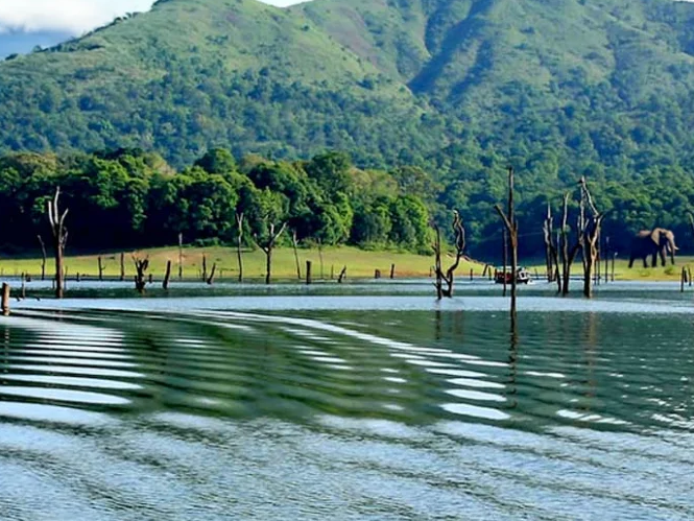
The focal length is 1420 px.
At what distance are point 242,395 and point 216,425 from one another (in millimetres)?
5365

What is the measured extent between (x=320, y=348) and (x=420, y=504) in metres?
28.7

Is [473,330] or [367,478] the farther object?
[473,330]

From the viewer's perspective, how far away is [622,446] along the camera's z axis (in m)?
28.4

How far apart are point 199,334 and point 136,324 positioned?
7854 mm

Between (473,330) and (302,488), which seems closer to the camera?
(302,488)

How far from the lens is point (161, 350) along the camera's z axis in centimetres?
4940

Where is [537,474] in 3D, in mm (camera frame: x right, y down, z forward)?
(3362, 3766, 25123)

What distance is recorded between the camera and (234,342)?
53.5 metres

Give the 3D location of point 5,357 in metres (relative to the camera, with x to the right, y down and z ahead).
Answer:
(-11.11, 3.16, 46.23)

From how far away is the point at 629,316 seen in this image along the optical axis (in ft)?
249

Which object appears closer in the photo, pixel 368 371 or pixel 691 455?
pixel 691 455

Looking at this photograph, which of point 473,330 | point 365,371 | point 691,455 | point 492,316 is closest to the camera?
point 691,455

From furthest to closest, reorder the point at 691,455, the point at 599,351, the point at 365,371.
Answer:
the point at 599,351 → the point at 365,371 → the point at 691,455

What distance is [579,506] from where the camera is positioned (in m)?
22.7

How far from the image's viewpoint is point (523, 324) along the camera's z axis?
224 ft

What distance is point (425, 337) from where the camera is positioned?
188ft

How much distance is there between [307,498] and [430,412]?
9980 mm

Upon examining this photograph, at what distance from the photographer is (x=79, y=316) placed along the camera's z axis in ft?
231

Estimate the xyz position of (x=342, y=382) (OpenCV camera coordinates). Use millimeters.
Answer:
(-116, 3382, 39443)

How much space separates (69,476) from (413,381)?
53.4 ft

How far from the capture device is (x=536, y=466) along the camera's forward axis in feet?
85.0

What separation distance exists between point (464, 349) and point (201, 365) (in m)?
11.5
